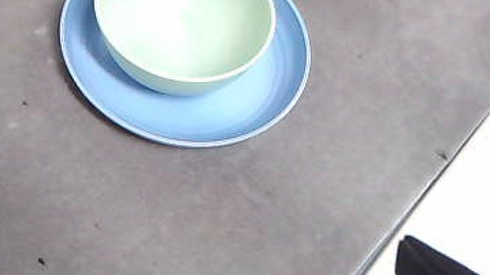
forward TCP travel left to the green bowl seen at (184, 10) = 16.4 inches
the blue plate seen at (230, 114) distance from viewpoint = 18.8 inches
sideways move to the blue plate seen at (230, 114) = right by 1.8 inches
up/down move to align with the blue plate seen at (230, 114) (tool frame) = down by 4.0 inches
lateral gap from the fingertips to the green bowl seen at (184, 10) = right by 0.4 inches
